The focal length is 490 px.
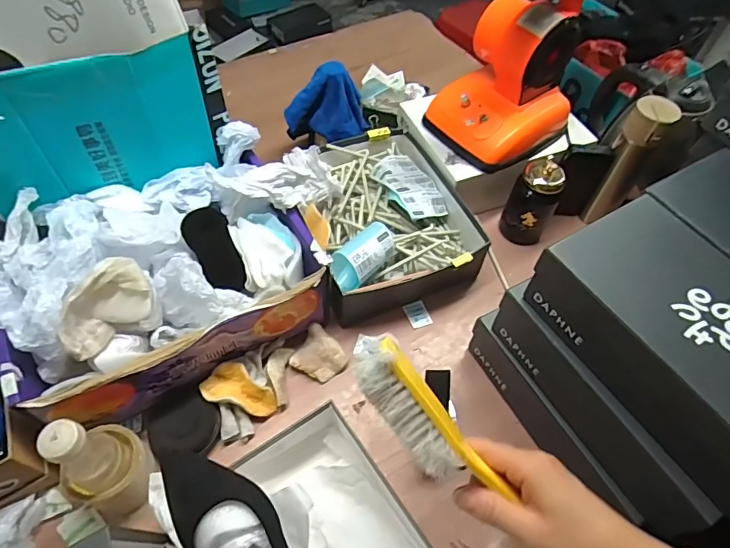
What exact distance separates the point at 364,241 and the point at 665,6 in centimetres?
99.3

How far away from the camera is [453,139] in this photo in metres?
0.833

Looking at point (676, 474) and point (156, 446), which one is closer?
point (676, 474)

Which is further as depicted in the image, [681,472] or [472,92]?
[472,92]

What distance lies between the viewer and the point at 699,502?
0.464 meters

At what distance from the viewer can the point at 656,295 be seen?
1.586 feet

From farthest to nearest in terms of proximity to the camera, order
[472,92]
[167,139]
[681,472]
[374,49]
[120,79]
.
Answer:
[374,49] → [472,92] → [167,139] → [120,79] → [681,472]

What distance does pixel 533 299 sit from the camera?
22.48 inches

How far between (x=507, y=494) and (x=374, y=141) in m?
0.690

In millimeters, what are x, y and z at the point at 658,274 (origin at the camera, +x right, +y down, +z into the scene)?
(297, 1, 499)

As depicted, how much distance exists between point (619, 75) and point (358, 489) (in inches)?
31.50

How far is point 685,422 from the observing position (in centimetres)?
45.4

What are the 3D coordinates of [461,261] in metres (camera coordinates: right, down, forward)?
(0.144, -0.018, 0.729)

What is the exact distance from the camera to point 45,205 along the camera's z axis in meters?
0.669

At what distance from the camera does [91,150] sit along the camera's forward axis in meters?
0.656

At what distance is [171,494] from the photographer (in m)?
0.393

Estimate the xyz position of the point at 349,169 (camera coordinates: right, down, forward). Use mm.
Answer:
(-28, -187, 872)

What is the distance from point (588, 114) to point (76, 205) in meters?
0.893

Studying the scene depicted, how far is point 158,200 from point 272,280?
0.693 feet

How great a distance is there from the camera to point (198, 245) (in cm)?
65.5

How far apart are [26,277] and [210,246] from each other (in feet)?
0.714

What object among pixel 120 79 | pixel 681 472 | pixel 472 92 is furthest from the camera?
pixel 472 92

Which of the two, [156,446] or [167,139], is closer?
[156,446]
